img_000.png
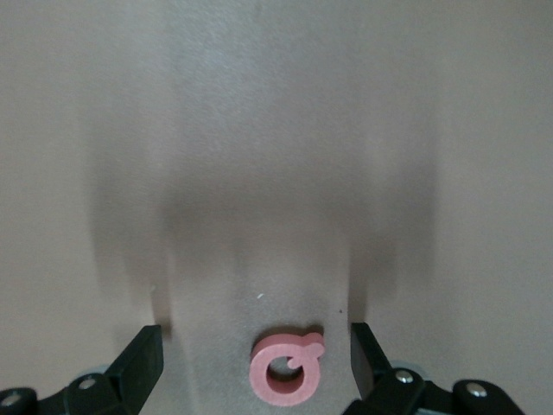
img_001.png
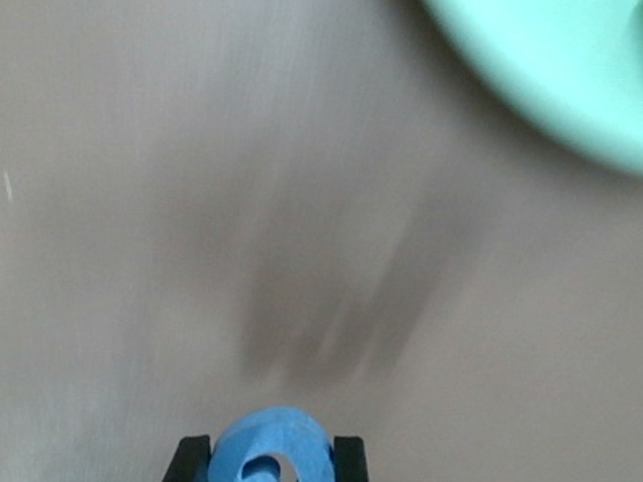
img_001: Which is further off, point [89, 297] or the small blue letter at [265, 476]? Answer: point [89, 297]
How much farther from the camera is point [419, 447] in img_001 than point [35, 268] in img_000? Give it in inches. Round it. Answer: 2
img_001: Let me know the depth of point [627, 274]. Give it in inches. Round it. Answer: 8
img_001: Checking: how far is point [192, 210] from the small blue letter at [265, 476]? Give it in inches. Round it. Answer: 3
